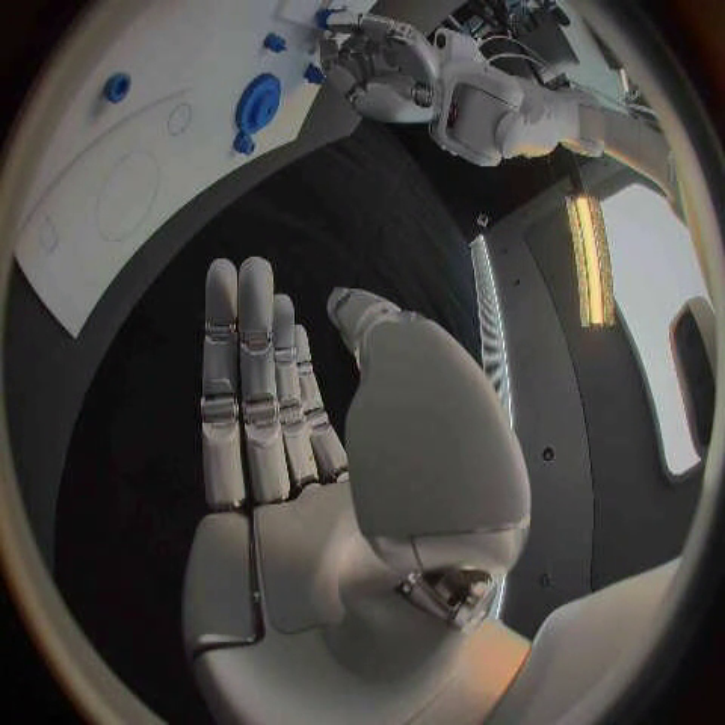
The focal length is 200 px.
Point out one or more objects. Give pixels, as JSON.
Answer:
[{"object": "blue gear-like disc", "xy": [259, 103]}]

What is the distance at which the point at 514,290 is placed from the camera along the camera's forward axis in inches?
58.50

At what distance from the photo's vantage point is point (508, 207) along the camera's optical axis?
1.854 m

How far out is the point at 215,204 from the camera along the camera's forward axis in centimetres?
22.0

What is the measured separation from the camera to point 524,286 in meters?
1.400

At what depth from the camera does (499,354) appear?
52.59 inches

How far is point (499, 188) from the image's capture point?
178.4 centimetres

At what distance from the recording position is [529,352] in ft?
3.852

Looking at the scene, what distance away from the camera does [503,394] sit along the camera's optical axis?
3.859ft

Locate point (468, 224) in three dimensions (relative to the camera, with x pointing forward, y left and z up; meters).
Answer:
(2.266, -1.518, 1.497)

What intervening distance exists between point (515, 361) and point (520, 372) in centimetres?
8.6

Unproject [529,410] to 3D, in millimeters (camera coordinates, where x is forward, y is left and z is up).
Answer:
(1030, -1128, -253)
